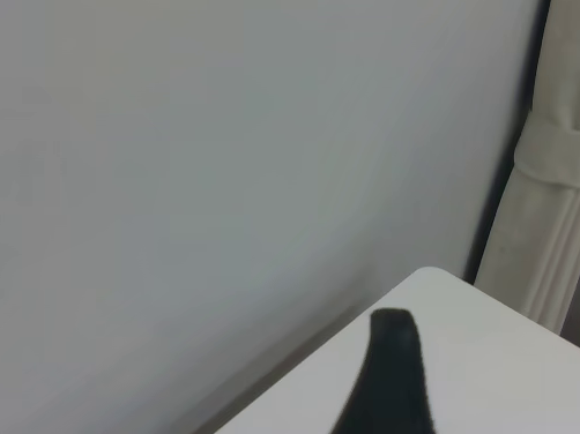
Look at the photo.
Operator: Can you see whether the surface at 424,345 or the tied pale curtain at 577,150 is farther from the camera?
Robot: the tied pale curtain at 577,150
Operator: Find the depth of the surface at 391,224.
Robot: about 93.9cm
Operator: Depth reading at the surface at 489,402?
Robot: about 72.5cm
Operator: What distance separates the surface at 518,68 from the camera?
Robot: about 103.8cm
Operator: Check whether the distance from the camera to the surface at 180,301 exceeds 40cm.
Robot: yes
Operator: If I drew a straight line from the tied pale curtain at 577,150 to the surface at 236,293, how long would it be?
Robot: about 65.7cm
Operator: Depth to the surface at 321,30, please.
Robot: about 62.6cm
